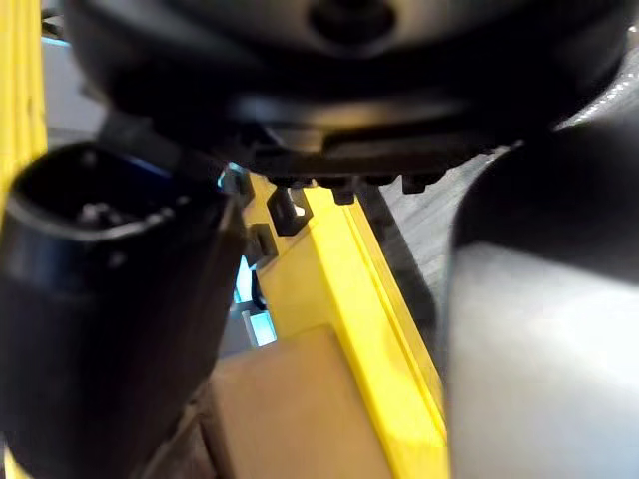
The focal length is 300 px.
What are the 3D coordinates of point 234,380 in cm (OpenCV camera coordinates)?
(-17.3, 25.1, 56.6)

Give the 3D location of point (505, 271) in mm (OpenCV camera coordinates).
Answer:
(37, 5, 62)

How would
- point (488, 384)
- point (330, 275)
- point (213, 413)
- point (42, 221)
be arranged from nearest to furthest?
point (42, 221) → point (488, 384) → point (213, 413) → point (330, 275)

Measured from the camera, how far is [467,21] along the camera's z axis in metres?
0.040

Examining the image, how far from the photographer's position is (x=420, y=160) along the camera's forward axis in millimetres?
65

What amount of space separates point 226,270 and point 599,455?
93 mm

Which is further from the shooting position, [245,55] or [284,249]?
[284,249]

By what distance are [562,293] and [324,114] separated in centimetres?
6.9

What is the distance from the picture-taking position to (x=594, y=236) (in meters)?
0.076

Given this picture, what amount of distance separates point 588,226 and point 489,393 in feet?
0.172

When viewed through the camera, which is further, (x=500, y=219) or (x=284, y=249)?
(x=284, y=249)

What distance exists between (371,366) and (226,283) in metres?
0.625

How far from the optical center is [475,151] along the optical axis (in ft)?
0.202

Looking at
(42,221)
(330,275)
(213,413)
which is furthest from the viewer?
(330,275)

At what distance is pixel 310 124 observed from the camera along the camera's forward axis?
0.052 metres

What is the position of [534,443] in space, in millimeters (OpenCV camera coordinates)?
(51, 48, 73)

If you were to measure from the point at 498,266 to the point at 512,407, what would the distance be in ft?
0.112

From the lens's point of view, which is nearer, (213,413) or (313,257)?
(213,413)

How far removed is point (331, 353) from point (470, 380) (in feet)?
2.248

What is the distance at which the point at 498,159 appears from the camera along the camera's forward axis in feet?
0.319

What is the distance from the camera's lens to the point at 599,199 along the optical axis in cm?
7.7

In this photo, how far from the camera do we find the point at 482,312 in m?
0.064

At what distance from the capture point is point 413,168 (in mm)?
69
